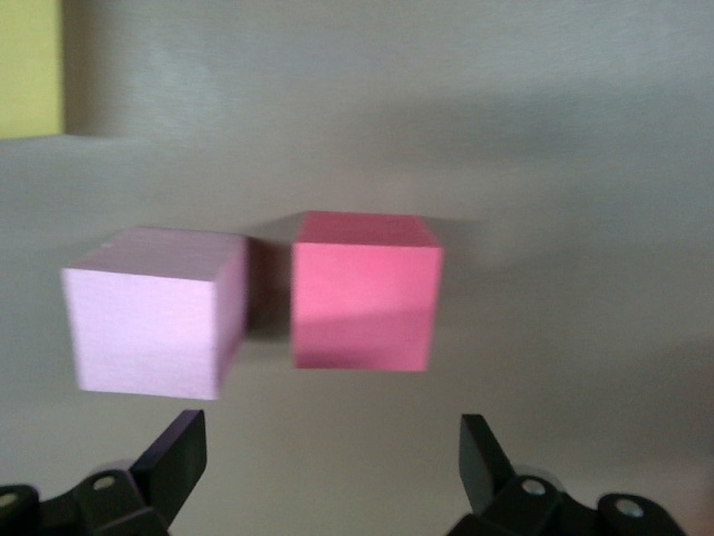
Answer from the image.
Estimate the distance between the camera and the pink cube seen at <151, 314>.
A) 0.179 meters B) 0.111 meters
A)
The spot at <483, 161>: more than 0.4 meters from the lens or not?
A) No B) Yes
A)
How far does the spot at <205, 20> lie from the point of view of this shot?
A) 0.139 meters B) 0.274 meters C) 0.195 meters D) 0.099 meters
C)
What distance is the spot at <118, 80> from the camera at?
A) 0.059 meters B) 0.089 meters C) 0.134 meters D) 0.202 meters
D)
